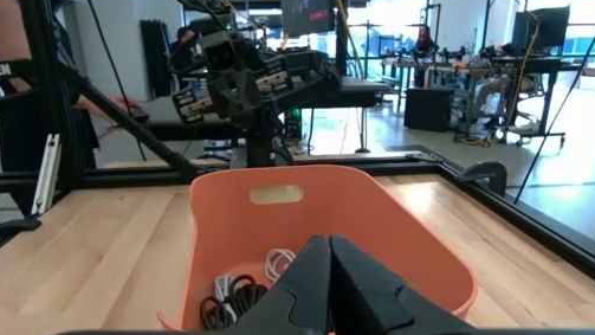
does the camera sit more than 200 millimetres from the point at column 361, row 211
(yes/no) Yes
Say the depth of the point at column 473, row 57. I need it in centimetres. 486.3 centimetres
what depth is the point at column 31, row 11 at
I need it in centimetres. 62.0 centimetres
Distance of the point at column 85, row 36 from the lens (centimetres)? 494.6 centimetres
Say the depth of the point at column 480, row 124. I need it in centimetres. 488.4 centimetres
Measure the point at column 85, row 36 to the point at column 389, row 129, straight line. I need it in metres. 4.119 metres
